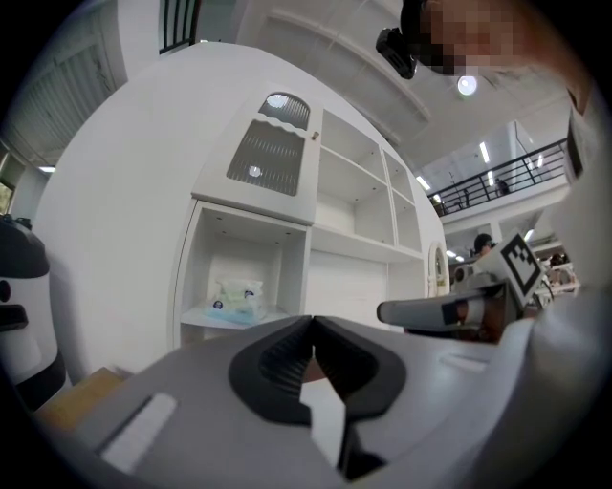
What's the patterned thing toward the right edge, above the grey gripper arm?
It's a black and white square fiducial marker on a tilted plate.

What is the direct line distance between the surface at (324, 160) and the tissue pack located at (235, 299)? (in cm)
56.6 centimetres

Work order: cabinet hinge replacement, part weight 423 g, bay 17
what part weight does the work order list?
423 g

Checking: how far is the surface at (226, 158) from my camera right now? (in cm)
29.9 centimetres

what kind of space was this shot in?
Large indoor room, possibly a lab or workshop

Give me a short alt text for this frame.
Gripper facing a white shelving cabinet

